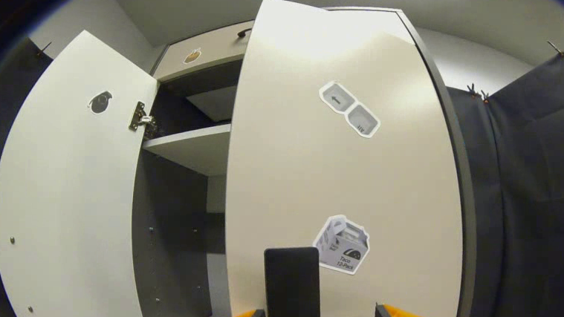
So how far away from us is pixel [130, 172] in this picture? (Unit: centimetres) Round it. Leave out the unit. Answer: 35
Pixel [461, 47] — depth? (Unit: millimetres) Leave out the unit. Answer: 1320
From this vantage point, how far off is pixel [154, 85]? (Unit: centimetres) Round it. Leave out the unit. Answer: 42
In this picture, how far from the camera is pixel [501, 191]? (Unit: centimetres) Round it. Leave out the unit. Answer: 73
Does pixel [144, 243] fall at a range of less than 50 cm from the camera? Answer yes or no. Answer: Yes.
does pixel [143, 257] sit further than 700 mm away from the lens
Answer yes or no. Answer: No.
